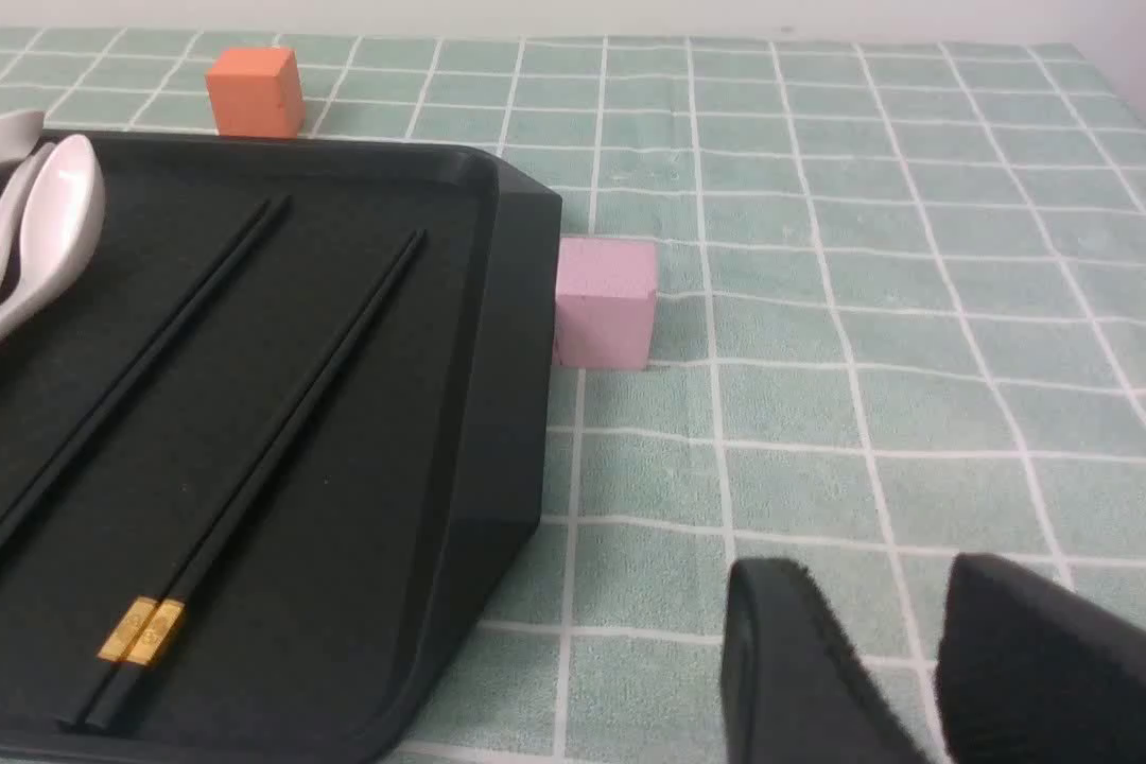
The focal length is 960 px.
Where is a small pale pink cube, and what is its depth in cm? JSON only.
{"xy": [605, 302], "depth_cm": 32.4}
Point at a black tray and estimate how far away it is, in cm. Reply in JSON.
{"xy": [509, 350], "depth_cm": 30.6}
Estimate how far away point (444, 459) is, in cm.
31.0
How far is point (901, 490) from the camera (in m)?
0.30
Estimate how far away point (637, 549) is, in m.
0.29
